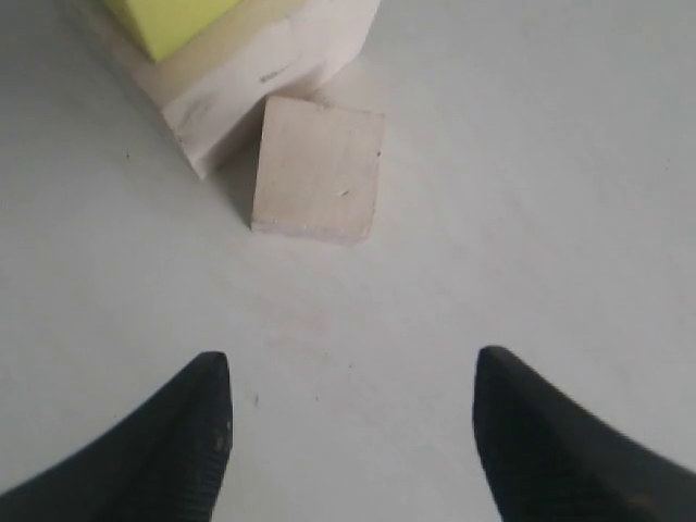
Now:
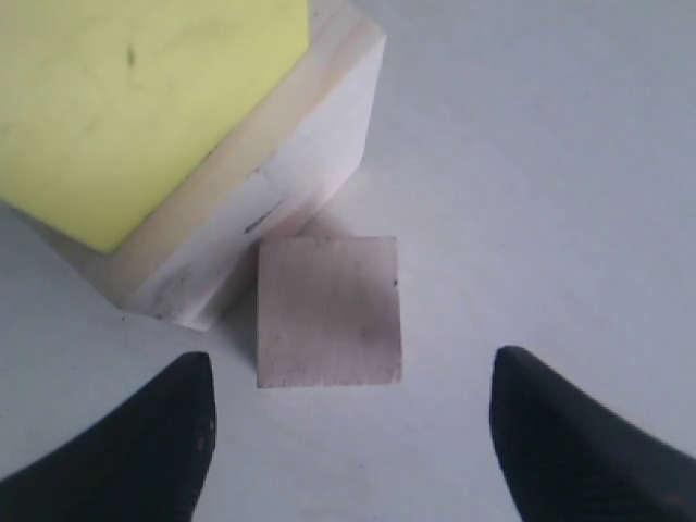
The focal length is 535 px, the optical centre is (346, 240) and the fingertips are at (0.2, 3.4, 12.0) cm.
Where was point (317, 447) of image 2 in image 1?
[286, 290]
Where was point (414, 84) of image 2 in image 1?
out of view
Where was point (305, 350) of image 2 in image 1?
[295, 197]
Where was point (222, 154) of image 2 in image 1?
out of view
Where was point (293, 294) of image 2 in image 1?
[291, 147]
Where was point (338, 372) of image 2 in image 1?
[320, 219]
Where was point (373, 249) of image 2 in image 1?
[364, 122]
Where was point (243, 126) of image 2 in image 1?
out of view
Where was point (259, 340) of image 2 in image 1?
[257, 182]
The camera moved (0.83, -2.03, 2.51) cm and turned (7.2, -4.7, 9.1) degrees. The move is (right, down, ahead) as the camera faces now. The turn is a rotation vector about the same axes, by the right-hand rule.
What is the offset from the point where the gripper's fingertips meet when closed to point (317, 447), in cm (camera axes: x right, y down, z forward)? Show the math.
Same point in image 1: (286, 290)
Lens distortion: small
Corrected for the turn = (286, 290) rotated by (-7.2, 4.7, -9.1) degrees = (343, 364)
Parallax in y = 364 − 447 = -83 px
Pixels from centre = 364 − 240 = 124 px
Depth = (focal length × move down − pixels from centre × move ahead) / parallax = (535 × (-2.03) − 124 × 2.51) / (-83) = (-1086.05 − 311.24) / (-83) = -1397.29 / (-83) = 16.8 cm
Right of the camera = (x − centre x) × depth / focal length = (317 − 346) × 16.8 / 535 = -0.9 cm
Down from the camera = (y − centre y) × depth / focal length = (447 − 240) × 16.8 / 535 = 6.5 cm
From the fingertips = (right, down, depth) − fingertips = (-0.9, 6.5, 16.8) − (0.2, 3.4, 12.0) = (-1.1, 3.1, 4.8) cm
Would the fingertips close on that exact spot? no
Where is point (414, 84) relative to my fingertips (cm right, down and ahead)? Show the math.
Same point in image 1: out of view, so can't triangulate
Depth ≈ 20.2 cm
Right of the camera = (x − centre x) × depth / focal length = (414 − 346) × 20.2 / 535 = 2.6 cm
Down from the camera = (y − centre y) × depth / focal length = (84 − 240) × 20.2 / 535 = -5.9 cm
From the fingertips = (right, down, depth) − fingertips = (2.6, -5.9, 20.2) − (0.2, 3.4, 12.0) = (2.4, -9.3, 8.2) cm
Would the fingertips close on that exact spot? no
